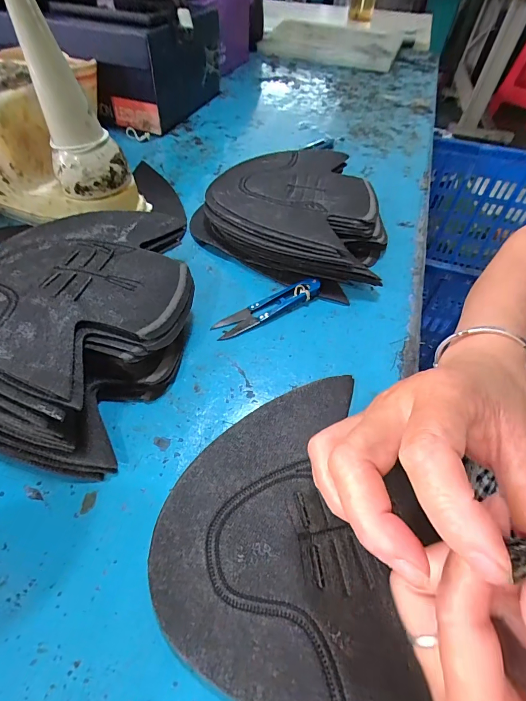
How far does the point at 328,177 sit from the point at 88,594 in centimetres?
41.5

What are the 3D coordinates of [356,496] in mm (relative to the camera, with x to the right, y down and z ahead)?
(35, 55, 134)

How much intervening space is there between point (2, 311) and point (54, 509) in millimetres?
130

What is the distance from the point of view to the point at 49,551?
0.202 metres

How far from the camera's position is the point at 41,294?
0.808 ft

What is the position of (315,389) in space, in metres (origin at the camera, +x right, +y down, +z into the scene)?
(0.039, 0.029, 0.267)

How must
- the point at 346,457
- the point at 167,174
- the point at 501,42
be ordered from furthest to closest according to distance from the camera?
the point at 501,42 > the point at 167,174 > the point at 346,457

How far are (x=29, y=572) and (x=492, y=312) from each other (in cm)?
33.1

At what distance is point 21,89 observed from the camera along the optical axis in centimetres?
31.8

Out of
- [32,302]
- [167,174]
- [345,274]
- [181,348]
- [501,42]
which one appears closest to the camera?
[32,302]

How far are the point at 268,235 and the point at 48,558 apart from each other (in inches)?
11.25

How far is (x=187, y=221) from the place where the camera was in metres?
0.403

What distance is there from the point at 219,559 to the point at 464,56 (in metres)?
2.549

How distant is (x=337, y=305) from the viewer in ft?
1.088

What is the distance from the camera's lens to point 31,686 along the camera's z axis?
0.168m

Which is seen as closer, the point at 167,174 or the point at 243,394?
the point at 243,394

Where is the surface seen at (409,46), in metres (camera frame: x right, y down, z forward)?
(0.338, -0.703, 0.825)

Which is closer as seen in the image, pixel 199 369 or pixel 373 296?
pixel 199 369

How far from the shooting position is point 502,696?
0.370 feet

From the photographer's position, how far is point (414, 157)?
50.9 cm

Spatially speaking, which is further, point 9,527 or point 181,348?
point 181,348

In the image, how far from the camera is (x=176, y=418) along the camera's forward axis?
0.256m

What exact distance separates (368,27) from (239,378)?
103.1 centimetres
